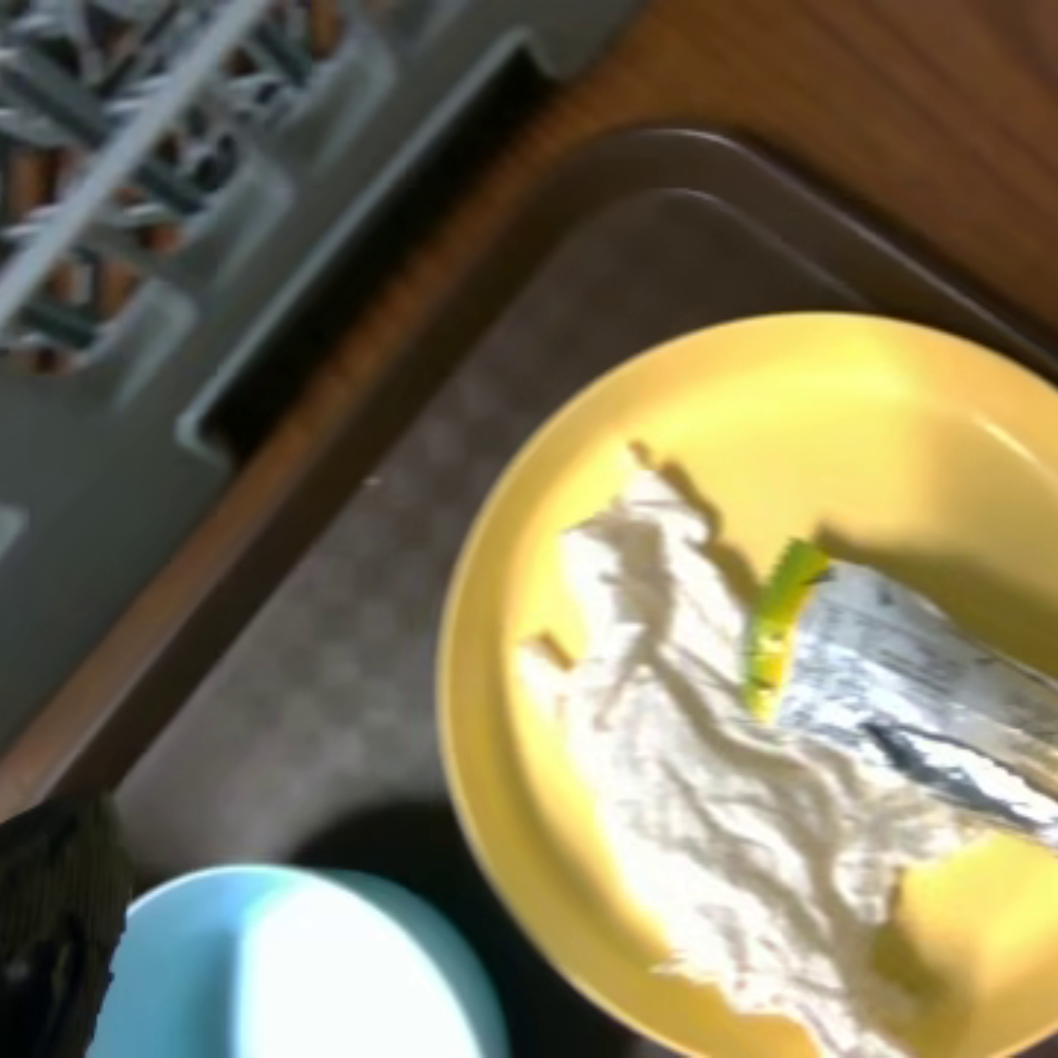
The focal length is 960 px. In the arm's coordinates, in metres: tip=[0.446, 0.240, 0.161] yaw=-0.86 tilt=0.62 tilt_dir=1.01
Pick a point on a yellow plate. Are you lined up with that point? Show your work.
Yellow plate: pixel (859, 436)
Where the gripper would land, going straight down: (712, 759)
Offset right in the picture ~ 0.039 m
Offset up in the picture ~ 0.082 m
Picture right, in the arm's axes = (cos(yaw), sin(yaw)) = (cos(-0.86), sin(-0.86)) = (0.652, -0.758)
Picture up, in the arm's axes = (-sin(yaw), cos(yaw)) = (0.758, 0.652)
Move = offset right * picture right + offset up * picture up = 0.039 * (0.652, -0.758) + 0.082 * (0.758, 0.652) = (0.088, 0.024) m
Goal = tip + move = (0.446, 0.240) + (0.088, 0.024) = (0.534, 0.264) m
Length of the move = sqrt(0.088**2 + 0.024**2) = 0.091 m
Lined up (within 0.02 m)? 0.091 >= 0.02, so no
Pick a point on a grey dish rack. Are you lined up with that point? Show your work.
Grey dish rack: pixel (10, 204)
Where the gripper would land, going straight down: (712, 759)
Offset right in the picture ~ -0.232 m
Offset up in the picture ~ 0.176 m
Picture right, in the arm's axes = (cos(yaw), sin(yaw)) = (cos(-0.86), sin(-0.86)) = (0.652, -0.758)
Picture up, in the arm's axes = (-sin(yaw), cos(yaw)) = (0.758, 0.652)
Move = offset right * picture right + offset up * picture up = -0.232 * (0.652, -0.758) + 0.176 * (0.758, 0.652) = (-0.018, 0.291) m
Goal = tip + move = (0.446, 0.240) + (-0.018, 0.291) = (0.428, 0.531) m
Length of the move = sqrt((-0.018)**2 + 0.291**2) = 0.292 m
Lined up (within 0.02 m)? 0.292 >= 0.02, so no
